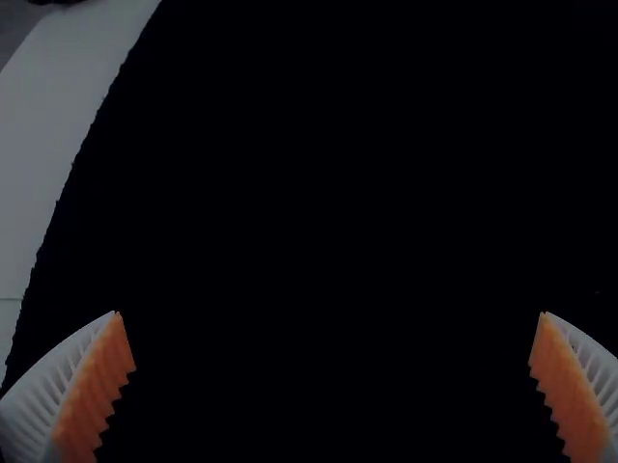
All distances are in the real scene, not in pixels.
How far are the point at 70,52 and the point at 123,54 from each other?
0.084m

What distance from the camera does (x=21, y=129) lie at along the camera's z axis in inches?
15.38

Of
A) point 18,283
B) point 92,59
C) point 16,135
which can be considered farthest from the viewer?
point 92,59

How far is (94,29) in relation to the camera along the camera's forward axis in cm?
49.7

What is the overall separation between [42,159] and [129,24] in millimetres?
214

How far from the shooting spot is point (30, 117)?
401mm

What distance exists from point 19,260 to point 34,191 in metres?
0.065

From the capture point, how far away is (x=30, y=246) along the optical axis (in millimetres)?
308

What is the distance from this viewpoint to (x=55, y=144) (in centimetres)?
37.1

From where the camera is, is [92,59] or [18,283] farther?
[92,59]

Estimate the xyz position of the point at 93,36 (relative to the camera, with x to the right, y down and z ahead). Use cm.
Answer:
(-26.8, -22.5, 48.5)

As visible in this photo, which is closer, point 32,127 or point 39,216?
point 39,216

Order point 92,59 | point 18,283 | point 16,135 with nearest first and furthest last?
point 18,283 → point 16,135 → point 92,59

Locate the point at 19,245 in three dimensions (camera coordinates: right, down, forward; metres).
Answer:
(-0.222, 0.003, 0.309)

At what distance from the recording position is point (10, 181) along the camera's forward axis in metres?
0.348

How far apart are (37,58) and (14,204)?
0.247m

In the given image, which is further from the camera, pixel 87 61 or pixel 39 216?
pixel 87 61

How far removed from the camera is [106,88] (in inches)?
16.31

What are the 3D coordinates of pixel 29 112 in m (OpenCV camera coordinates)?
(-0.290, -0.121, 0.406)

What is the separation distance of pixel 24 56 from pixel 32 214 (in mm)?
295

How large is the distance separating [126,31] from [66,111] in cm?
13.7

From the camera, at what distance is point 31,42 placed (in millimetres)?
506

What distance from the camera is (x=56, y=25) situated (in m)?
0.523
